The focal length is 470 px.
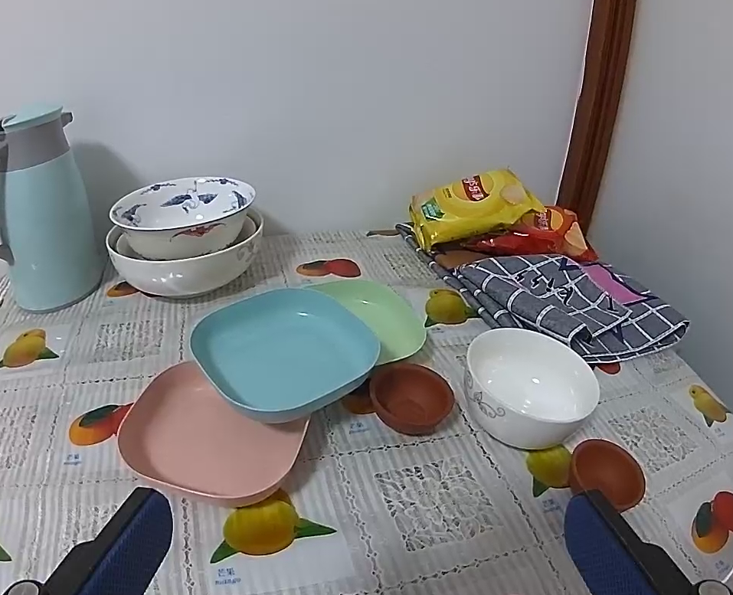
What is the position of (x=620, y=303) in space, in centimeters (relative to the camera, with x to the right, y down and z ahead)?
(32.9, 0.0, 55.2)

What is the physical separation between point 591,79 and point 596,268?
377 mm

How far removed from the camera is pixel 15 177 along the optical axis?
0.405 meters

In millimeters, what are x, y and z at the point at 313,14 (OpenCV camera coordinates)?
(-72, -395, 565)

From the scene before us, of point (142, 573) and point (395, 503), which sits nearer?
point (142, 573)

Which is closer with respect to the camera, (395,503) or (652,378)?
(395,503)

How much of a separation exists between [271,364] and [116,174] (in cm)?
40.0

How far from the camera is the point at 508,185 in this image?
641mm

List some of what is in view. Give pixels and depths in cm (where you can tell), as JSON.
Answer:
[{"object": "green plate", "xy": [381, 317]}, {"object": "white bowl", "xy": [532, 387], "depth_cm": 42.0}, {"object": "light blue thermos jug", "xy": [37, 210], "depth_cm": 43.1}, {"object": "blue plate", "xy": [286, 353], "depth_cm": 40.4}, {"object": "pink plate", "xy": [205, 439], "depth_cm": 34.5}, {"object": "folded checked cloth", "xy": [569, 302]}]

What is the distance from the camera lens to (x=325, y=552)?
278 millimetres

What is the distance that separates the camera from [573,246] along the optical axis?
2.091 ft

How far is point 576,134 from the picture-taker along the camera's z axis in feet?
2.559

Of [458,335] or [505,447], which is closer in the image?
[505,447]

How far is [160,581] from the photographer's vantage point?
0.791 ft

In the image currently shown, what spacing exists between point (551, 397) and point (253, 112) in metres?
0.520

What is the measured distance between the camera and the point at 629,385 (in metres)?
0.461

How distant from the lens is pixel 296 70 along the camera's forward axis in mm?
601

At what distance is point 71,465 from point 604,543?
0.378 metres
